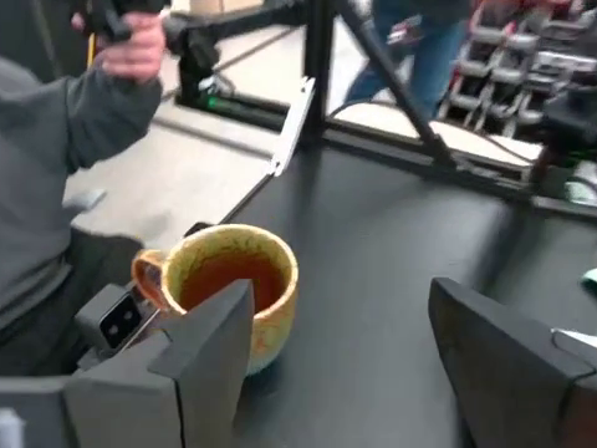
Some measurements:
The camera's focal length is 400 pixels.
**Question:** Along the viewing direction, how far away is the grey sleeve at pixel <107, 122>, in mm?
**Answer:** 588 mm.

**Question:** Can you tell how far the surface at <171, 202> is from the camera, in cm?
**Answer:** 189.1 cm.

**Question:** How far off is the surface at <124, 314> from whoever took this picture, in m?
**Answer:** 0.366 m.

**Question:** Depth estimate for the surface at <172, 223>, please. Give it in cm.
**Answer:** 178.3 cm.

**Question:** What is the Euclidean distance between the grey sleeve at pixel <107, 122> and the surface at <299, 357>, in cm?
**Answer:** 44.6 cm.

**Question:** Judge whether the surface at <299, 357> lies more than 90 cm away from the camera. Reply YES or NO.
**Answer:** NO.

